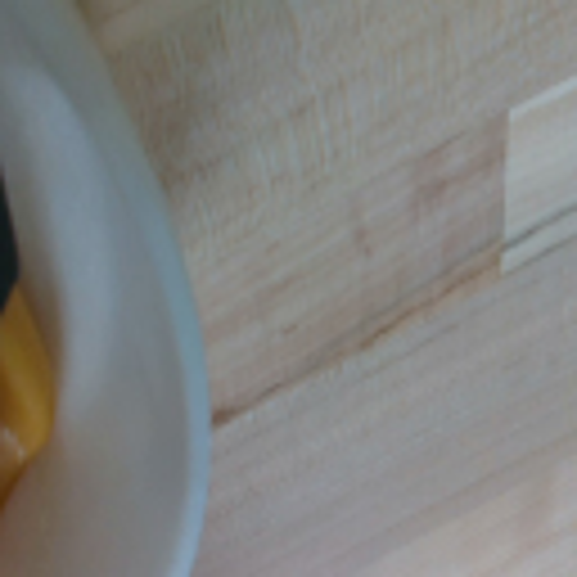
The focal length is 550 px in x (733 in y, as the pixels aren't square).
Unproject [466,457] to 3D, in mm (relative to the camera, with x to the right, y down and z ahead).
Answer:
(55, 39, 173)

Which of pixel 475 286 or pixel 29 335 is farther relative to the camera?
pixel 475 286

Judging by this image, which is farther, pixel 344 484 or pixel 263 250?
pixel 344 484

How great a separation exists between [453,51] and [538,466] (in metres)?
0.122

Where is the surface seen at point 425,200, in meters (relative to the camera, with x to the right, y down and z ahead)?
(0.030, -0.014, 0.123)

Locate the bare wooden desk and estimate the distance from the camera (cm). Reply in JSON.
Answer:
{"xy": [385, 272], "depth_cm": 13.0}

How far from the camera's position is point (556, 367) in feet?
0.533

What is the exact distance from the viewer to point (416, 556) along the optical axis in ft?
0.635

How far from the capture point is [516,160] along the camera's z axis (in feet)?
0.405

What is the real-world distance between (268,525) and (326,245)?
0.241 feet

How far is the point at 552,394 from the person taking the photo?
0.168m

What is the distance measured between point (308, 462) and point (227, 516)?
0.026 metres

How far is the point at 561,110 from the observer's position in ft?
0.395

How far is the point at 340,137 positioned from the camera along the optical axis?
11.0cm

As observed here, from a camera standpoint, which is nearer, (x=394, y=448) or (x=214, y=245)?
(x=214, y=245)

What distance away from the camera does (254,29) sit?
0.316 feet

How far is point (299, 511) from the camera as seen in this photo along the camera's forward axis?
16.4cm

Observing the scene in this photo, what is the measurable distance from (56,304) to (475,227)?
91 mm
